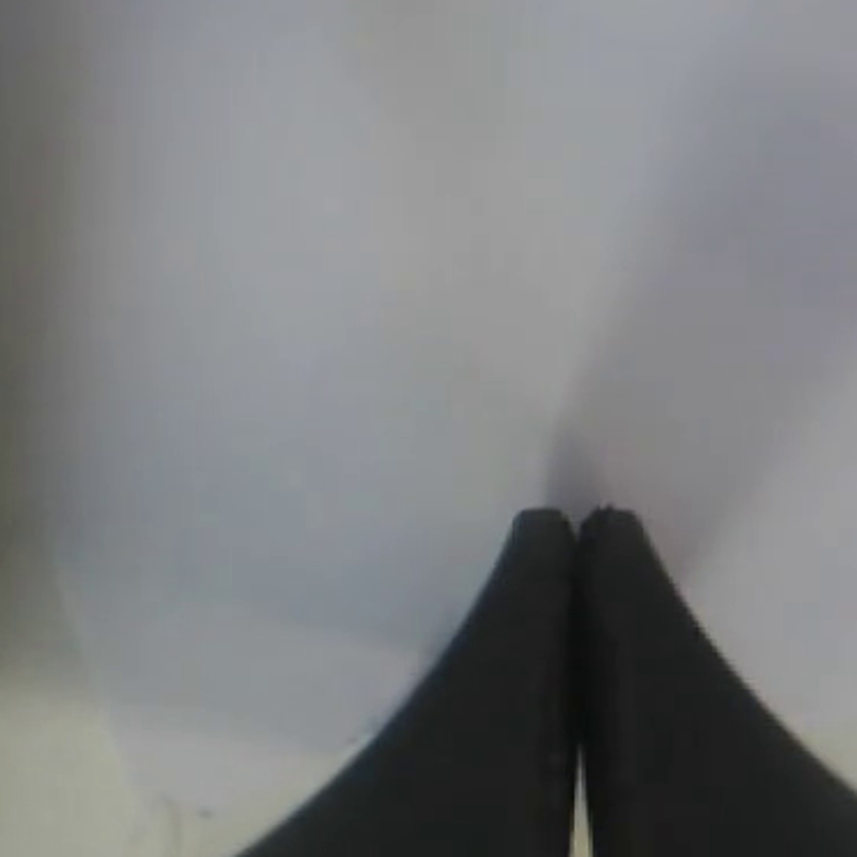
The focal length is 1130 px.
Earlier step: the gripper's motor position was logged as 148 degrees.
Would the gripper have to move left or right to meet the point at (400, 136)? Left.
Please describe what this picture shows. The picture shows a pair of dark gripper fingers in front of a blurry, pale greyish-white sheet-like object, with a cream-coloured surface partly visible below.
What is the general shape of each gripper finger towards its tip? Tapered, with a blunt tip.
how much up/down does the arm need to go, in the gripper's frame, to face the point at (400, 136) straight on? Up by 4.6 cm.
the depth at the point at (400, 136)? Around 12.0 cm.
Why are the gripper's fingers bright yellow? They are not yellow; they are black.
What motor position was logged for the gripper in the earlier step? 148 degrees.
